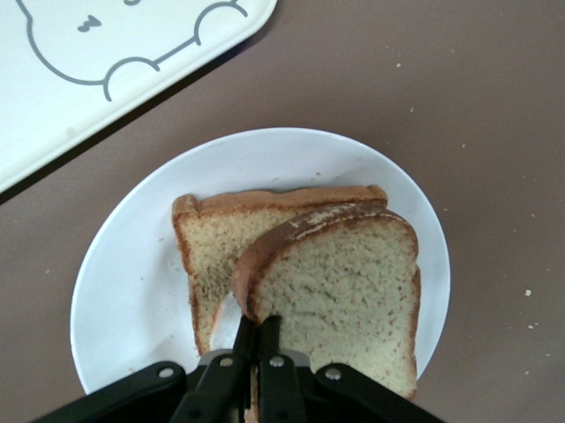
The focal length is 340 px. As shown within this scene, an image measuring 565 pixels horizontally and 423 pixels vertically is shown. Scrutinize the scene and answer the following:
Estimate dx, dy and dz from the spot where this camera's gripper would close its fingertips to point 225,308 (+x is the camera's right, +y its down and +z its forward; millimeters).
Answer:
(-21, -8, 20)

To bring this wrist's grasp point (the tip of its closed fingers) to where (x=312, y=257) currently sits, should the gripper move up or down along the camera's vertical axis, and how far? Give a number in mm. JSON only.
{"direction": "up", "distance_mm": 39}

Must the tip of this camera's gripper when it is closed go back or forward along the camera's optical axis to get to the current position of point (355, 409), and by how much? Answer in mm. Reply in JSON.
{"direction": "back", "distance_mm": 69}

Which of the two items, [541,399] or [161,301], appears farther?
[541,399]

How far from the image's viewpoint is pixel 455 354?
11.28 inches

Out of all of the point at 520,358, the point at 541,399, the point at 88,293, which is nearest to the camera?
the point at 88,293

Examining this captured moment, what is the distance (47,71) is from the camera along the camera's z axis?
0.168m

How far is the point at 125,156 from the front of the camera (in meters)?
0.189

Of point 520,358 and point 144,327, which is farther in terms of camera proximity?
point 520,358

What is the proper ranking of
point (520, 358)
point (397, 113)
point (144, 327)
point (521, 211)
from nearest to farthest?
1. point (144, 327)
2. point (397, 113)
3. point (521, 211)
4. point (520, 358)

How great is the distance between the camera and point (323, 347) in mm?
169

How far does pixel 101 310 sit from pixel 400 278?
0.156 meters

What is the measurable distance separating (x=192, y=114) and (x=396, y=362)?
184mm

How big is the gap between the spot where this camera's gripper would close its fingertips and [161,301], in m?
0.067

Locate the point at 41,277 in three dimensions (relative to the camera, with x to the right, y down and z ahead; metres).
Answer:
(-0.138, 0.036, 0.192)

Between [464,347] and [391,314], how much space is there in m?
0.152

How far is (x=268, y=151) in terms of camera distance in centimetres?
17.8

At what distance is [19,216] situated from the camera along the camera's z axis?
7.17 inches

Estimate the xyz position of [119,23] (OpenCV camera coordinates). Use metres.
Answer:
(-0.083, -0.096, 0.171)

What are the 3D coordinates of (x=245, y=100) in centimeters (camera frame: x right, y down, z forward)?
(-2.3, -6.5, 19.8)

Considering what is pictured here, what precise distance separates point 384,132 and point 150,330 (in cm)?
18.9

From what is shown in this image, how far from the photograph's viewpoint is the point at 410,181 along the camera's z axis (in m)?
0.198

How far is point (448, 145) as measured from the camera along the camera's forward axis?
0.781ft

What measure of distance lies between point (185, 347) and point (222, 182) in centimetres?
10.4

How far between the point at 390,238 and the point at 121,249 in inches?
5.30

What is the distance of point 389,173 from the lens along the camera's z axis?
7.72 inches

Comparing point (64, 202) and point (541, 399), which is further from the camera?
point (541, 399)
